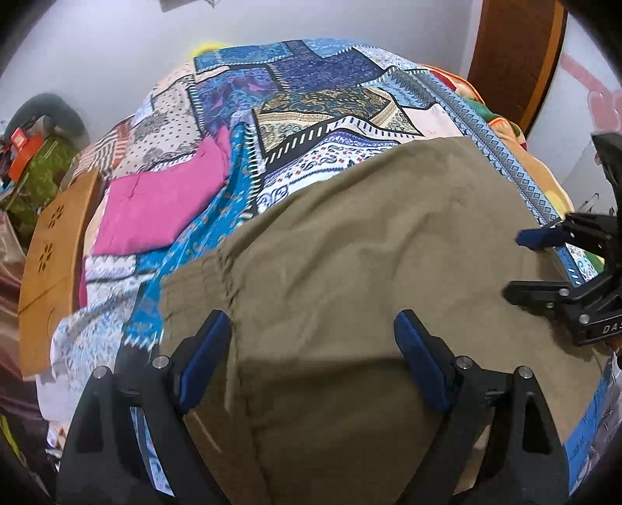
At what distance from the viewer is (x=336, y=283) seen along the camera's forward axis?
120 mm

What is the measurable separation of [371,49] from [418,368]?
63.7 centimetres

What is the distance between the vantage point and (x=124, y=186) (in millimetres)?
308

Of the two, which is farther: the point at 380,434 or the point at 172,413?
the point at 380,434

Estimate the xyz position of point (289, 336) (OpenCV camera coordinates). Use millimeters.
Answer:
(-10, 39, 103)

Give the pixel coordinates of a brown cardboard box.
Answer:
(51, 264)

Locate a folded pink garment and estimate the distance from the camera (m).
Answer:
(156, 210), 0.280 m

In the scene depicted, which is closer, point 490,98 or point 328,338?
point 328,338

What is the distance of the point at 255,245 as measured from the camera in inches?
5.39

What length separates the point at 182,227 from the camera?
25.8 cm

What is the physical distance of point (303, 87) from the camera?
41.3 cm

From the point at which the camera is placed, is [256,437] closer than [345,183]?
Yes

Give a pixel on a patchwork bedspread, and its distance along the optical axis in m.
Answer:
(311, 97), 0.270 m

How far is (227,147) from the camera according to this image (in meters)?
0.28

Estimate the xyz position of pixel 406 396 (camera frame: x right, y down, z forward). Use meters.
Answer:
(0.043, 0.066, 0.088)

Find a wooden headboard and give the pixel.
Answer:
[513, 51]

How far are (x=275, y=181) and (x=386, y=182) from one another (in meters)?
0.10

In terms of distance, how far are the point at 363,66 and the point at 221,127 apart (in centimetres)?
33.6

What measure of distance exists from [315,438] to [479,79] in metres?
2.45

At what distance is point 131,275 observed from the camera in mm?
239

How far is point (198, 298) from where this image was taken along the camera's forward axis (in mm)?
117
